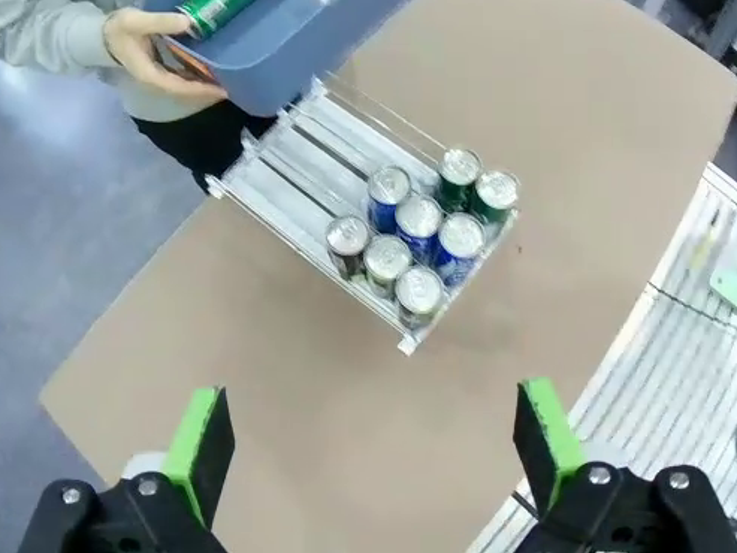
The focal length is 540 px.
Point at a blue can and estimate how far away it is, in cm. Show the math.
Pixel: (459, 235)
Opposite edges: (438, 241), (477, 259)
Size in pixels = √((477 − 438)² + (259 − 241)²) = 43 px
Real size ≈ 4.9 cm
Distance = focal length × real size / size in pixels = 540 × 4.9 / 43 = 61.5 cm
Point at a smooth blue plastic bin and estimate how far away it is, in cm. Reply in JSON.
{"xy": [323, 11], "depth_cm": 48.0}
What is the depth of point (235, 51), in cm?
57.0
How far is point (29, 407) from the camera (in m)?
1.49
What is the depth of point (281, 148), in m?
0.80
